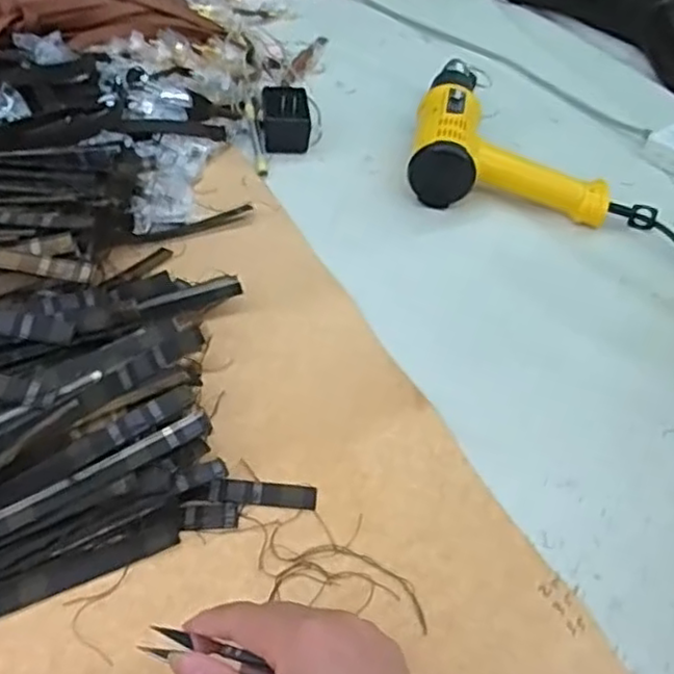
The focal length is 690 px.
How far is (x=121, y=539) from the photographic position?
41.1 centimetres

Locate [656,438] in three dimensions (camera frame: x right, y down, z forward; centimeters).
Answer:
(23.7, 7.5, 51.3)

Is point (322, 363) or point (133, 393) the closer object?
point (133, 393)

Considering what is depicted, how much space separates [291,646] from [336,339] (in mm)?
294

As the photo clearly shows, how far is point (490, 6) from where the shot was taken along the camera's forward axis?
115.4 centimetres

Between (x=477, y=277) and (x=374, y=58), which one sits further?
(x=374, y=58)

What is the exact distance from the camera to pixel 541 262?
664mm

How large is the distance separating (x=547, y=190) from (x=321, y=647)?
0.545 meters

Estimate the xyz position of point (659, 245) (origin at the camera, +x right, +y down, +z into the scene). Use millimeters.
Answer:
(320, -90, 688)

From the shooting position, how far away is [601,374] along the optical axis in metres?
0.564

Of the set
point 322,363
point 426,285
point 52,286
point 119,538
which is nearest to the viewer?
point 119,538

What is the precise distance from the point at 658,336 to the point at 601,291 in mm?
66

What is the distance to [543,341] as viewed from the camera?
1.937ft

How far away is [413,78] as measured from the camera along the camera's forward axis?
94.1cm

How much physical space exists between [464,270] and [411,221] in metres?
0.083

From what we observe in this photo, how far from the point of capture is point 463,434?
505mm

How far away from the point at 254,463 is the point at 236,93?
20.56 inches

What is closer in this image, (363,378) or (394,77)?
(363,378)

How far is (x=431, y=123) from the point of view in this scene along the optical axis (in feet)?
2.368

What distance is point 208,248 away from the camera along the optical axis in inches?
24.93

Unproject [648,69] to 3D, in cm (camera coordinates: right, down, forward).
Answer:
(46.0, -39.6, 102.4)

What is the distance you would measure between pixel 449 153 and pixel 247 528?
423 millimetres

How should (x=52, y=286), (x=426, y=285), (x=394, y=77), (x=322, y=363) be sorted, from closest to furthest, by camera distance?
(x=52, y=286), (x=322, y=363), (x=426, y=285), (x=394, y=77)
